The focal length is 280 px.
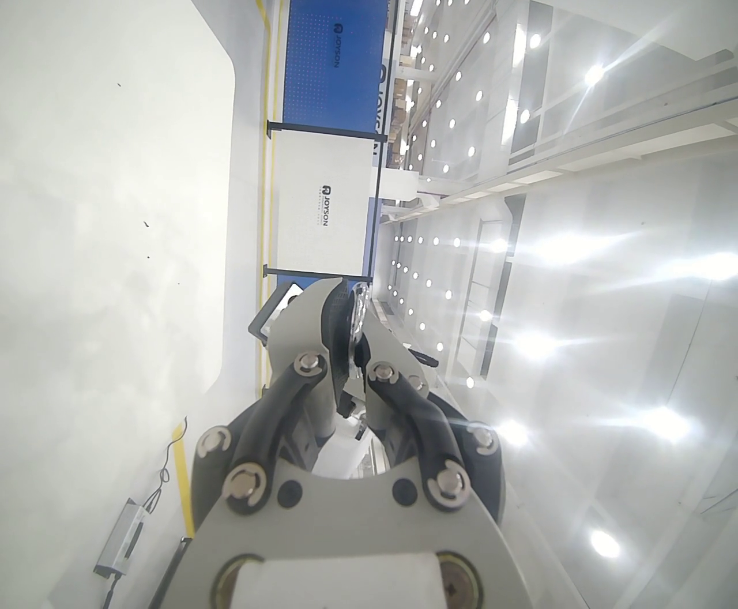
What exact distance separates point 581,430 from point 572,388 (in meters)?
0.545

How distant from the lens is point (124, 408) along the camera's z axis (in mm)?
303

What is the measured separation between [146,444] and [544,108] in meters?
5.691

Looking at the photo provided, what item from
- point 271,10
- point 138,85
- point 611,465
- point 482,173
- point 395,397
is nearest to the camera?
point 395,397

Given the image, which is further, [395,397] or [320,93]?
[320,93]

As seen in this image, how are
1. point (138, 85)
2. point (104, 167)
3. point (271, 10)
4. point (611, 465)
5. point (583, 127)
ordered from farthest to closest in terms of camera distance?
point (583, 127) > point (611, 465) > point (271, 10) > point (138, 85) > point (104, 167)

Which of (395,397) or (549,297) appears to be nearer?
(395,397)

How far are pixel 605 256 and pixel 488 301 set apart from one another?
195.0cm

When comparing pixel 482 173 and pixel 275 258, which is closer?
pixel 275 258

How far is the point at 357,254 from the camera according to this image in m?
3.096

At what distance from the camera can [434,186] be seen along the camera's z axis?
5.979 metres

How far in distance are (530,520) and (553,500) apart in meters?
0.557

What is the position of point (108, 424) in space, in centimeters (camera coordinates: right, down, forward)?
(-26.7, 12.8, 27.9)

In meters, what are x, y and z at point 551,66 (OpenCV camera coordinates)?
(2.845, -3.497, 3.726)

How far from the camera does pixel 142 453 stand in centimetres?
34.3

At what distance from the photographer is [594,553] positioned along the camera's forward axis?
3065mm

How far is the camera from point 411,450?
74 millimetres

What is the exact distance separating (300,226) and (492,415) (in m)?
4.427

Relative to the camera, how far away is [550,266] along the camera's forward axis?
4150mm

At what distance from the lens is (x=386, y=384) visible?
8.9 centimetres

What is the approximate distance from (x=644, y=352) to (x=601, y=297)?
0.826 metres

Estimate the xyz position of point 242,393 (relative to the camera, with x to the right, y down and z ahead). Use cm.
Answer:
(-117.0, 89.4, 277.2)

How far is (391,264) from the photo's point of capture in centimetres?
727.4
